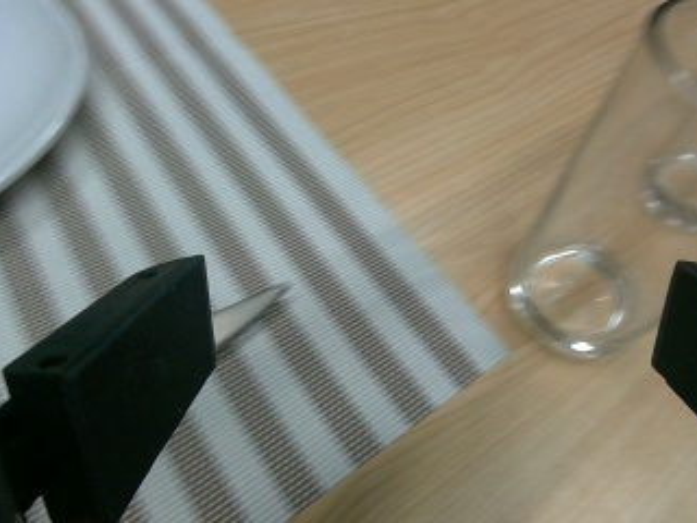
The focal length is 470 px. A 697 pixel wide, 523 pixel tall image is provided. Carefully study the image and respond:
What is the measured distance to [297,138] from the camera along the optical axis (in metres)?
0.232

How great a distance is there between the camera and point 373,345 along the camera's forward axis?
0.578 ft

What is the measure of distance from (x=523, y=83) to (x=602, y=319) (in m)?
0.176

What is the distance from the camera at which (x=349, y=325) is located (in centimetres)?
18.0

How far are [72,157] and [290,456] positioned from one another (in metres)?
0.161

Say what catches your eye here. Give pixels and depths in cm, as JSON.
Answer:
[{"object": "mat", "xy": [288, 271], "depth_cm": 19.2}]

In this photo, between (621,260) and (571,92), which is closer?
(621,260)

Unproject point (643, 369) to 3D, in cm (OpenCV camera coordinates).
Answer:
(11.7, 4.3, 17.7)

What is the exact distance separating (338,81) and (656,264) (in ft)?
0.627

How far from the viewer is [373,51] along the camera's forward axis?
0.277 m

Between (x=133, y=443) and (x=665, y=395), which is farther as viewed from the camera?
(x=665, y=395)

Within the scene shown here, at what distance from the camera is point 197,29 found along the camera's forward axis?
0.899ft

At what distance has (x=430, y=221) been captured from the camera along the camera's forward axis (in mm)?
211

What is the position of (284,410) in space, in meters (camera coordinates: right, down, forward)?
(-0.021, 0.050, 0.162)

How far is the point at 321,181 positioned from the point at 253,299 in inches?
2.68

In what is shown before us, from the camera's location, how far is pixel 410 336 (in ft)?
0.588

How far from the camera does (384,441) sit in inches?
6.21

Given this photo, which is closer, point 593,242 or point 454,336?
point 593,242
